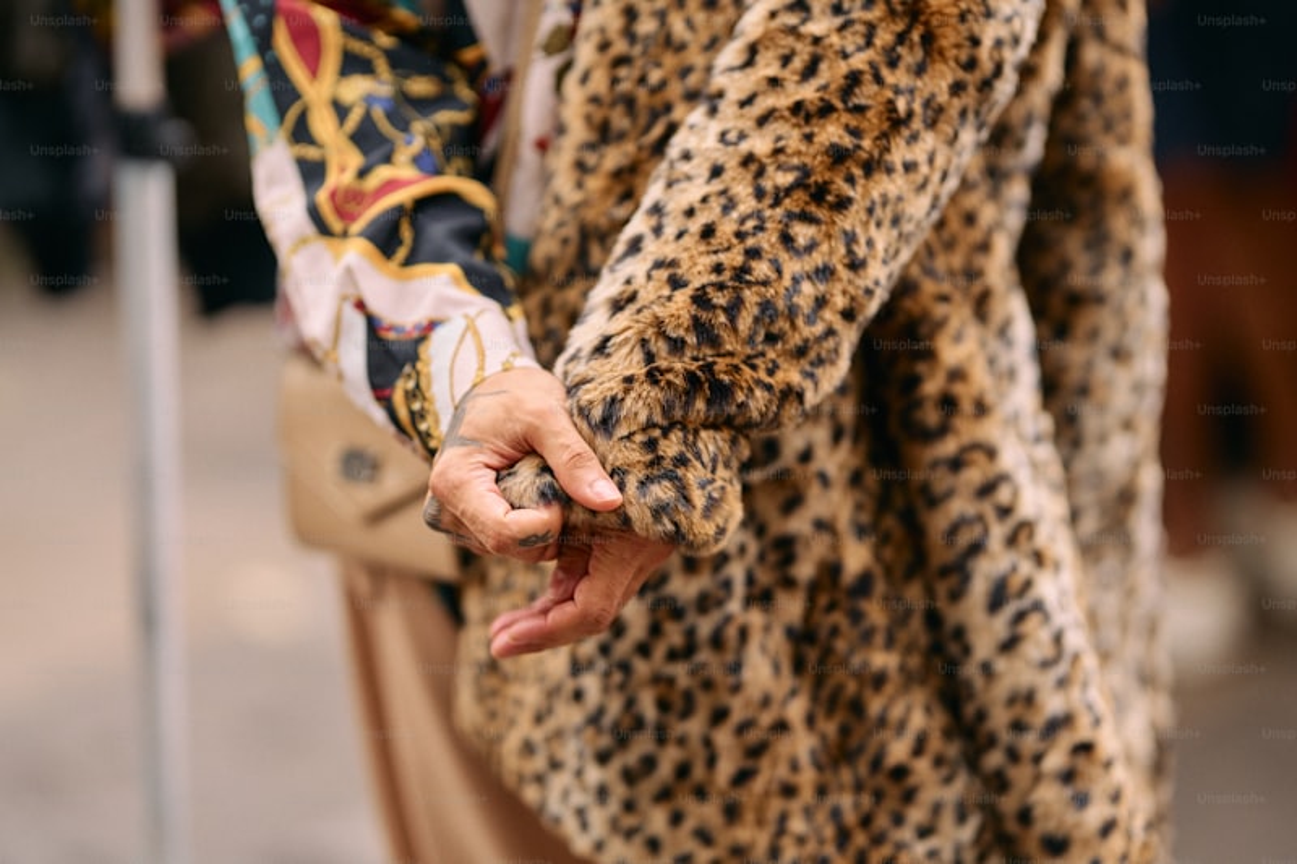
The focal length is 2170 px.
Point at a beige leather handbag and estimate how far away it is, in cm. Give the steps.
Pixel: (354, 479)
Edges: (282, 373), (441, 581)
Size in the image = √((441 - 282)² + (581 - 373)²) = 262 px
Actual size ≈ 14.5 cm
Depth = focal length · actual size / size in the image = 2170 · 14.5 / 262 = 120.1 cm
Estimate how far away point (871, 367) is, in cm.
107.8
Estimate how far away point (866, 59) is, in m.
0.969
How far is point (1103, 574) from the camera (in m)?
1.233
